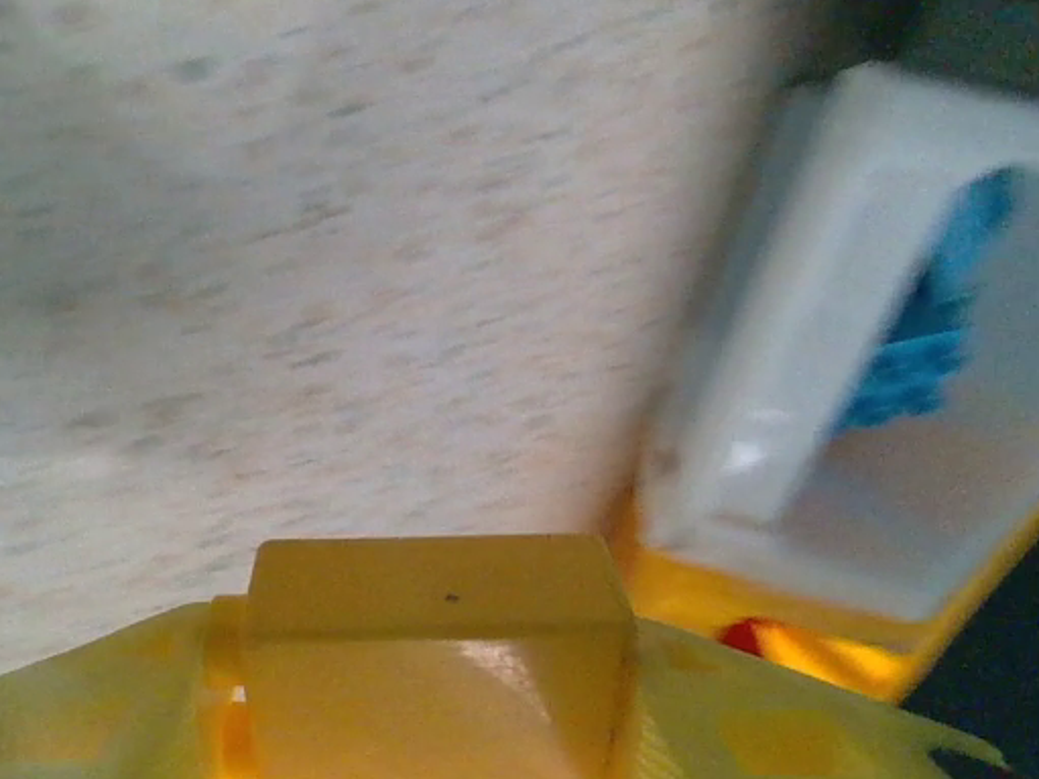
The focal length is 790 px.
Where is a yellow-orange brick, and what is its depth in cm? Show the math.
Pixel: (430, 643)
Edges: (247, 695), (629, 686)
Span in pixels = √((629 - 247)² + (695 - 686)²) = 382 px
Physical span ≈ 3.7 cm
Distance = focal length × physical span / span in pixels = 790 × 3.7 / 382 = 7.7 cm
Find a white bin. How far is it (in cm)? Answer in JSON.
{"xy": [834, 389], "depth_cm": 16.6}
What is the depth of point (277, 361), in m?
0.130
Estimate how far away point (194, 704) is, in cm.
6.9
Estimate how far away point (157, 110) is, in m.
0.097
